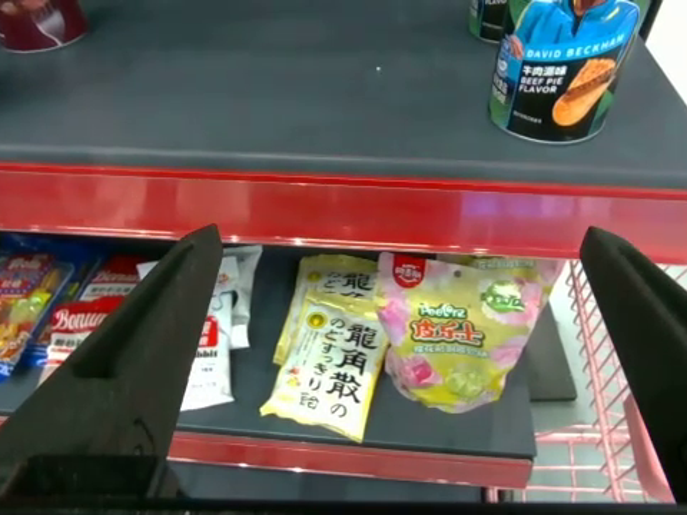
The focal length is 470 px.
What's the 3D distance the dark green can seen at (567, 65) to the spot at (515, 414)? Between the dark green can seen at (567, 65) and the spot at (515, 414), the distance is 46.8cm.
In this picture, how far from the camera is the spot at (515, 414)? From the look of it, the spot at (515, 414) is 57.5cm from the camera.
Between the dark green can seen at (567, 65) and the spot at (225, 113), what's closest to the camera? Out of the dark green can seen at (567, 65) and the spot at (225, 113), closest to the camera is the dark green can seen at (567, 65).
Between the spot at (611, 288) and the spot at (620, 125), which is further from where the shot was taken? Between the spot at (620, 125) and the spot at (611, 288), the more distant from the lens is the spot at (620, 125).
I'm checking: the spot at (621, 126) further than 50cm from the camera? no
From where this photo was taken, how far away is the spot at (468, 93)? Measured from the camera, the spot at (468, 93) is 29.3cm away.
